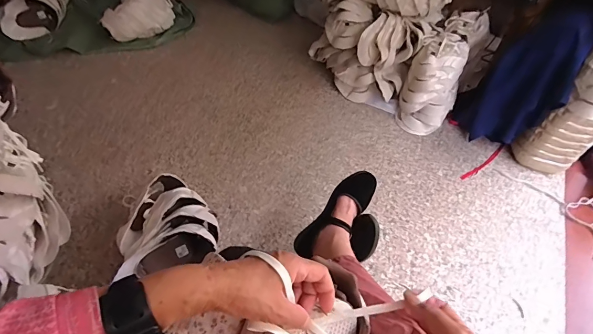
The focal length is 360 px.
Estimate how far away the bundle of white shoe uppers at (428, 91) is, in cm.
125.8
